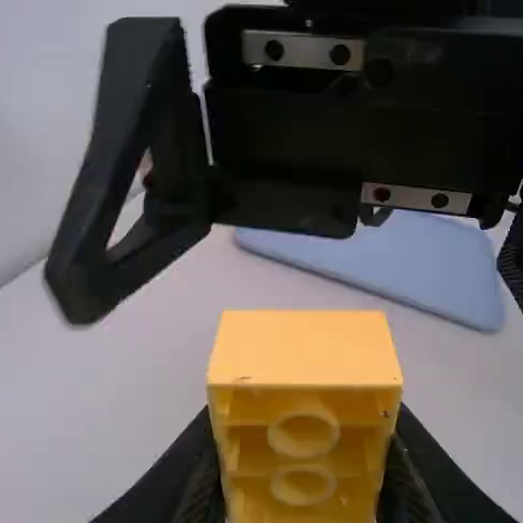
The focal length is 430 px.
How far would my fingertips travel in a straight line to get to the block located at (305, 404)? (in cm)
It measures 2.6 cm.
